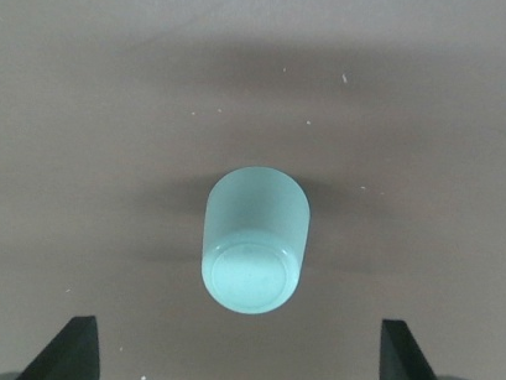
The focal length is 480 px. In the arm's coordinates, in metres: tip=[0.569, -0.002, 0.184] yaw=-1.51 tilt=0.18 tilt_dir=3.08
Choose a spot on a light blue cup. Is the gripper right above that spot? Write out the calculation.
Light blue cup: at (257, 207)
Spot straight below the gripper: (263, 164)
Offset right in the image ~ -0.003 m
Offset up in the image ~ -0.011 m
Image right, in the arm's axes = (cos(yaw), sin(yaw)) = (cos(-1.51), sin(-1.51)) = (0.061, -0.998)
Image up, in the arm's axes = (-sin(yaw), cos(yaw)) = (0.998, 0.061)
Move = offset right * image right + offset up * image up = -0.003 * (0.061, -0.998) + (-0.011) * (0.998, 0.061) = (-0.011, 0.002) m
Target = tip + move = (0.569, -0.002) + (-0.011, 0.002) = (0.558, 0.000) m
Distance to move = sqrt((-0.011)**2 + 0.002**2) = 0.011 m
Lined up (within 0.02 m)? 0.011 < 0.02, so yes
